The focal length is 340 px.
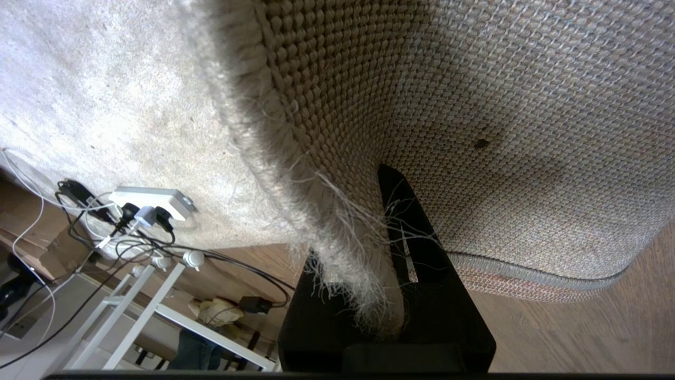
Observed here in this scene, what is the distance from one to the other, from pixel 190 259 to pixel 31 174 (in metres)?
0.442

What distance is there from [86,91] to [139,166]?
0.530 ft

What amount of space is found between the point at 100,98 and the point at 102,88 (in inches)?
1.07

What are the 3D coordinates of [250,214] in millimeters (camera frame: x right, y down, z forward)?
(-148, 33, 591)

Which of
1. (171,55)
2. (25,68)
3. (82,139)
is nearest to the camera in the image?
(171,55)

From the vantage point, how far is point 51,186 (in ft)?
2.822

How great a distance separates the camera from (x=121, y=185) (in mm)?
698

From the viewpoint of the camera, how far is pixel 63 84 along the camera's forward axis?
18.31 inches

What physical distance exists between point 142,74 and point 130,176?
0.316 metres

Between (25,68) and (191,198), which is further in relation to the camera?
(191,198)

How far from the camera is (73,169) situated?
715 mm

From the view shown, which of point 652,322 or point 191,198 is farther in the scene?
point 191,198

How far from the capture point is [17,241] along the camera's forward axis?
3.117 feet

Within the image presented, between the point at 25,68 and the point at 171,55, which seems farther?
the point at 25,68

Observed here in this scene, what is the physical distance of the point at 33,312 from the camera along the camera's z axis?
1.373 metres

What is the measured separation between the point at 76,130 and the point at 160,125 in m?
0.215

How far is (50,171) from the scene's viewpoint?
30.54 inches

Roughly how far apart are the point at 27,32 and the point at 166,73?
0.188 metres

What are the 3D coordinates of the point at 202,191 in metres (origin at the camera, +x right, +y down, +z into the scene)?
(-0.228, -0.005, 0.583)

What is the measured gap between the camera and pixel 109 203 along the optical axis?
78.2 centimetres

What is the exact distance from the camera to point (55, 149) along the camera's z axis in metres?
0.664

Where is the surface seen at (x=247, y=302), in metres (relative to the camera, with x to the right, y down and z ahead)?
(-0.292, 0.350, 1.119)

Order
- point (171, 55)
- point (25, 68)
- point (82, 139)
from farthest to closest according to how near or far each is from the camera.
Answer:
point (82, 139) > point (25, 68) > point (171, 55)
